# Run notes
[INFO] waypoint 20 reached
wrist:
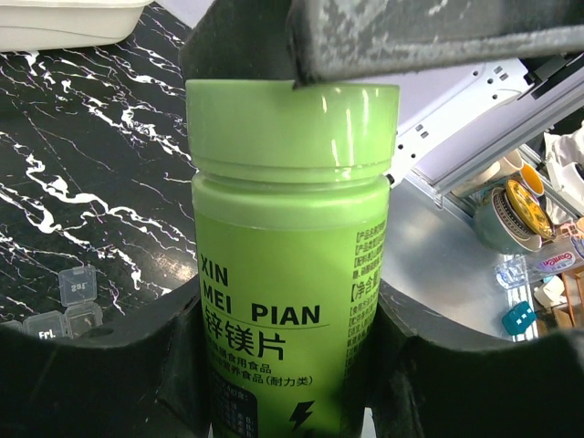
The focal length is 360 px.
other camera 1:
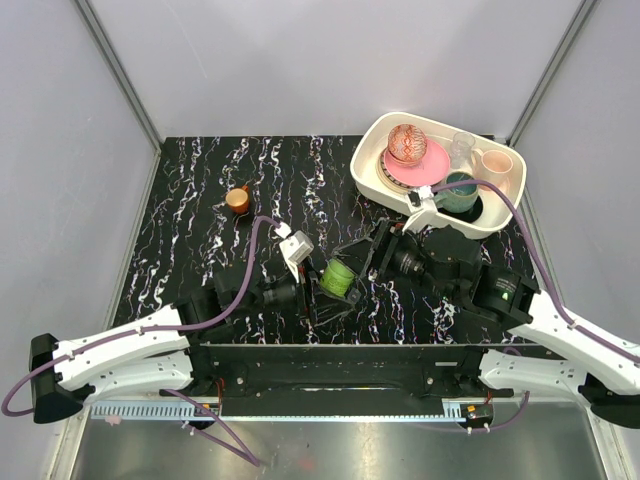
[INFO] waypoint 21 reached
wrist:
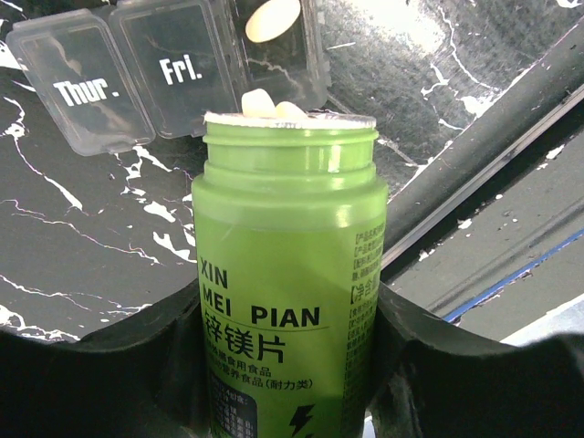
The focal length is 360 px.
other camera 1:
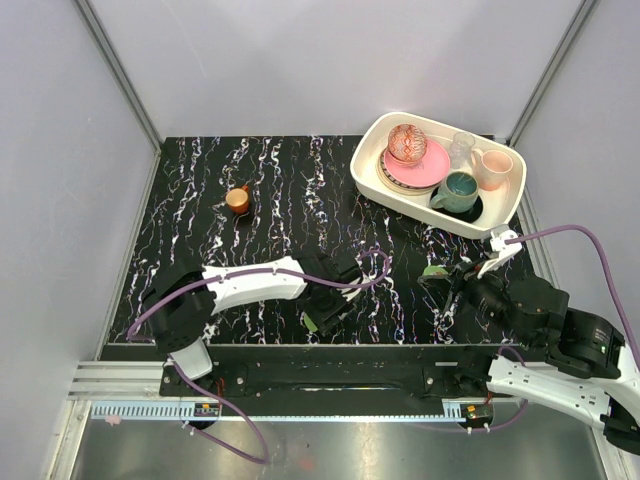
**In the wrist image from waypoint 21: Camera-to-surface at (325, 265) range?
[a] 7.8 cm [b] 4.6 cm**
[a] 7.8 cm

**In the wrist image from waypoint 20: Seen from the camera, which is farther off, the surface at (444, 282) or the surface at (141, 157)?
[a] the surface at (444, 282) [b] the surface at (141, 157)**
[a] the surface at (444, 282)

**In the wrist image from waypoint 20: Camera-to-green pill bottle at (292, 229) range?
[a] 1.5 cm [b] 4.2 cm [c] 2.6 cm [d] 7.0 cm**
[d] 7.0 cm

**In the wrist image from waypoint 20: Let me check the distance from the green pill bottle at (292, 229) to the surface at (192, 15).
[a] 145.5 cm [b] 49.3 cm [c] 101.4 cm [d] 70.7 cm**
[d] 70.7 cm

